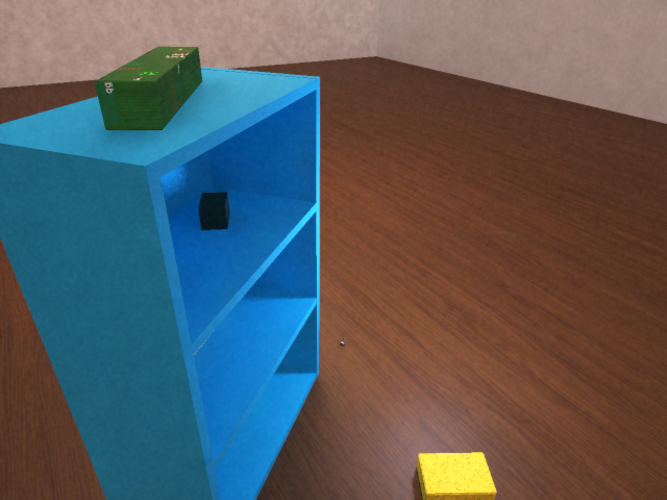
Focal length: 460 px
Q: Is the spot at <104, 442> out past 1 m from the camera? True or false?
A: false
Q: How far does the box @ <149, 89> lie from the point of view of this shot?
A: 0.377 m
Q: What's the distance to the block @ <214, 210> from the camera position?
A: 0.598 m
